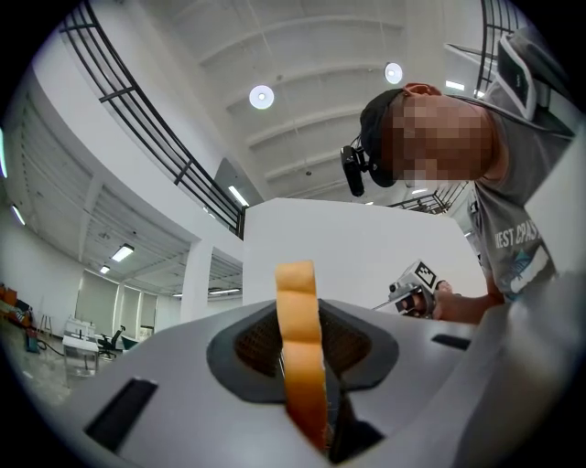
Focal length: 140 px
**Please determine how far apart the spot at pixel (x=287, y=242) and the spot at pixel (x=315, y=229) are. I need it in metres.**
0.53

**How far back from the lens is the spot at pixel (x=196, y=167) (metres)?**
2.01

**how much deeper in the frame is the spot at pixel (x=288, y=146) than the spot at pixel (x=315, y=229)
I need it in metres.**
2.12

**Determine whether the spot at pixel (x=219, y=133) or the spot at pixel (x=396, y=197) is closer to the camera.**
spot at pixel (x=219, y=133)

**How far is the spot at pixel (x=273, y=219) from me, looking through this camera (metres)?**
2.75

